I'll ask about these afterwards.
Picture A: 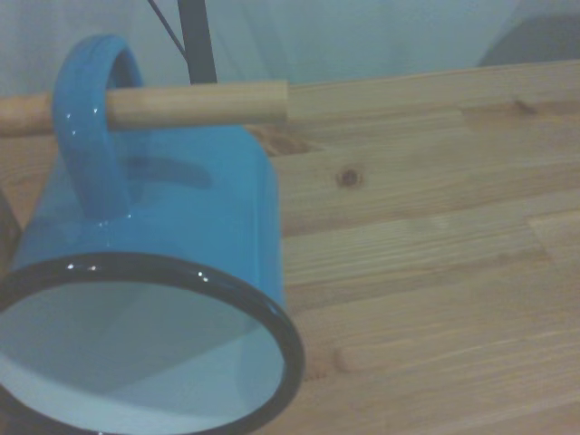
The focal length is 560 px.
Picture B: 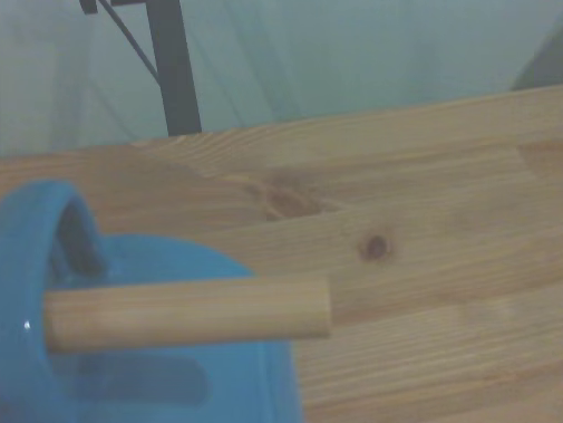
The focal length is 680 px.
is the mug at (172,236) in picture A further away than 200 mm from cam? no
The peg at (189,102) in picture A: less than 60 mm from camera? no
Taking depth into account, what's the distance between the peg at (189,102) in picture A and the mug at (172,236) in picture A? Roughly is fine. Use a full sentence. distance from the peg at (189,102) in picture A to the mug at (172,236) in picture A is roughly 31 mm
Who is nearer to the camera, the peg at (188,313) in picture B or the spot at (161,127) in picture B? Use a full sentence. The peg at (188,313) in picture B and the spot at (161,127) in picture B differ in depth, and the closer of them is the peg at (188,313) in picture B.
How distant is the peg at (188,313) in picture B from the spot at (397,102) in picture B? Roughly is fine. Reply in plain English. Straight-line distance, the spot at (397,102) in picture B to the peg at (188,313) in picture B: 823 mm.
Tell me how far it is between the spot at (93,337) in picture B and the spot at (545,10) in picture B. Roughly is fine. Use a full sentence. A straight line from the spot at (93,337) in picture B to the spot at (545,10) in picture B would be 853 mm long.
